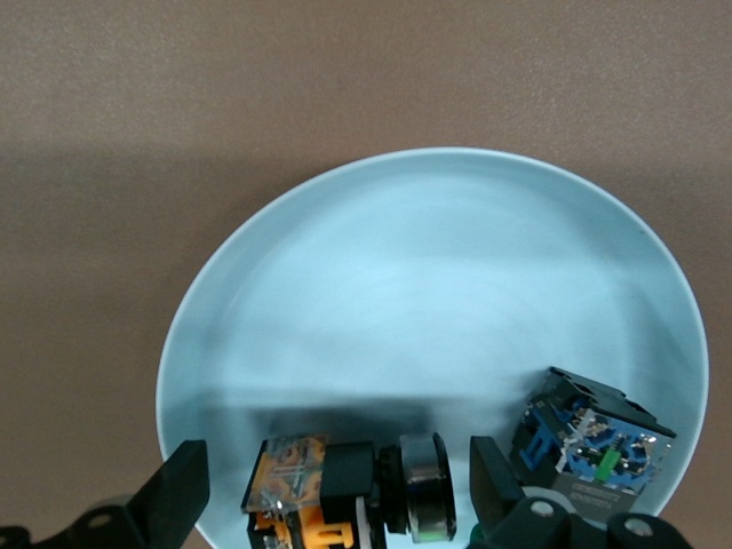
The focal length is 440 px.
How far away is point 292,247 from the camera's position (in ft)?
0.479

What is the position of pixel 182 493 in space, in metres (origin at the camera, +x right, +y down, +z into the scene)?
(-0.055, 0.063, 0.129)

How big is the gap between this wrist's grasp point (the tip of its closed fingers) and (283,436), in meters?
0.023

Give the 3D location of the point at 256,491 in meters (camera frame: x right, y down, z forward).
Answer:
(-0.036, 0.068, 0.141)

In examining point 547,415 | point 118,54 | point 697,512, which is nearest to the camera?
point 118,54

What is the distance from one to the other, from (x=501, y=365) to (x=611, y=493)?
53 mm

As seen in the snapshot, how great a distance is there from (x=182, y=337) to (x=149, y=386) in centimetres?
3.9

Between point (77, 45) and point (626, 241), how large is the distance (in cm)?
17.7

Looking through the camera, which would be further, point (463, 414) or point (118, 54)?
point (463, 414)

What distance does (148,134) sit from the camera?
0.452ft

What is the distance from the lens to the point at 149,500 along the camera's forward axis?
0.114m

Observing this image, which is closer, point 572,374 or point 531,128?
point 531,128

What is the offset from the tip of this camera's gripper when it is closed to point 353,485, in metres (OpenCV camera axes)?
(0.005, 0.002, -0.026)

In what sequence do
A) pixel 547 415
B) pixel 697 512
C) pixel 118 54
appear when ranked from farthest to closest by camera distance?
pixel 697 512 > pixel 547 415 > pixel 118 54

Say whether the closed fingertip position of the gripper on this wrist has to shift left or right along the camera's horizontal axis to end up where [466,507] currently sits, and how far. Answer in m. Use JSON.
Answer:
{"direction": "right", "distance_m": 0.049}

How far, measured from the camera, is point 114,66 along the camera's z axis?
13.2 centimetres

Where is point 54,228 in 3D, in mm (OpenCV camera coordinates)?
(-104, -17, 145)

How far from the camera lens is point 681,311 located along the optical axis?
142mm

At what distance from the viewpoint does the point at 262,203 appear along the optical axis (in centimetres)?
14.5

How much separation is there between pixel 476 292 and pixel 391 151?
0.184 feet

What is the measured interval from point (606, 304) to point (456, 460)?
3.20 inches

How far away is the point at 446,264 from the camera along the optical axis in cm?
15.1

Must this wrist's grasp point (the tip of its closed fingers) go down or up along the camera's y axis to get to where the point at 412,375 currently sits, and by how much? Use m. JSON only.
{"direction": "up", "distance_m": 0.027}

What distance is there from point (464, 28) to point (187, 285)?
12.2 centimetres

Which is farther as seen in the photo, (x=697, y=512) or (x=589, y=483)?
(x=697, y=512)

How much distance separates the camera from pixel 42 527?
7.05 inches

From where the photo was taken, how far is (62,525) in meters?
0.179
